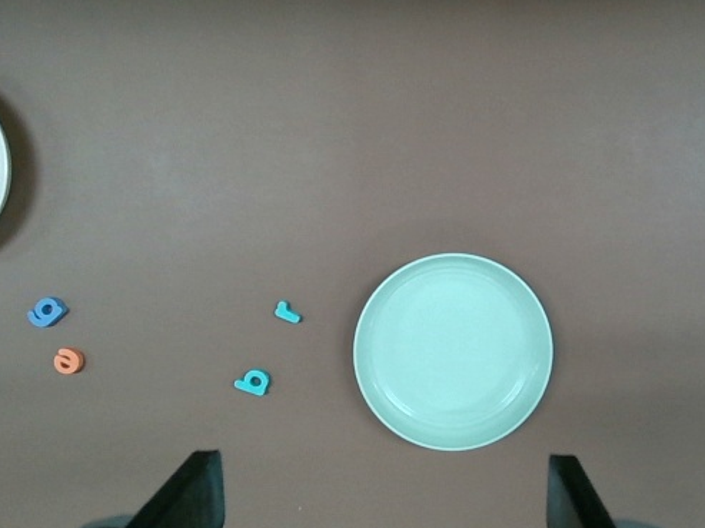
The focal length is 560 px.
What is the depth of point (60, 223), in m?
0.562
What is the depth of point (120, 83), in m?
0.555
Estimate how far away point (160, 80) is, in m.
0.556
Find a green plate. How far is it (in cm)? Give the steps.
Location: (454, 342)
Opposite edges: (383, 422), (522, 282)
Size in pixels = sqrt((522 - 383)^2 + (422 - 282)^2) = 197 px
True size: about 19.8 cm
Distance = focal length * true size / size in pixels = 560 * 19.8 / 197 = 56.3 cm
